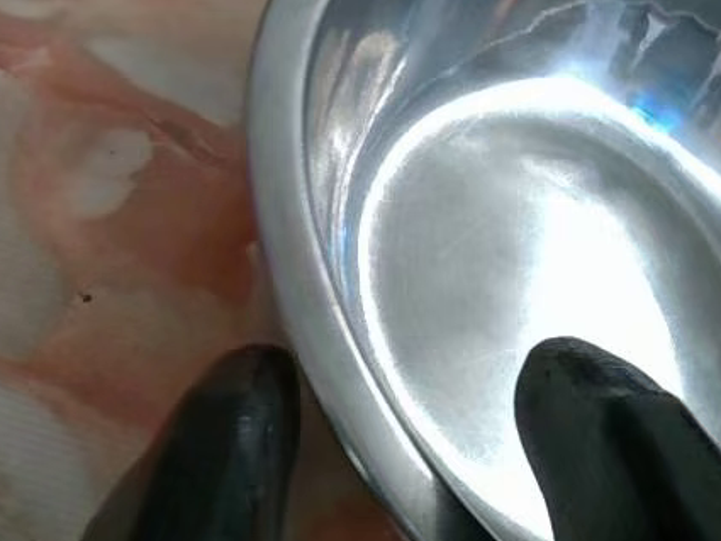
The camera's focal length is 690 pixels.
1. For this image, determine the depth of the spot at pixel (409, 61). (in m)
0.149 m
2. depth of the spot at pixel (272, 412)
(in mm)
75 mm
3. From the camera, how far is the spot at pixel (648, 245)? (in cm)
17.4 cm
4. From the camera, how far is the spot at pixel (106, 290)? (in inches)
4.7 in
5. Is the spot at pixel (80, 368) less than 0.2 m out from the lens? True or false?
true
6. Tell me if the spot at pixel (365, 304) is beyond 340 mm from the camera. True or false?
false
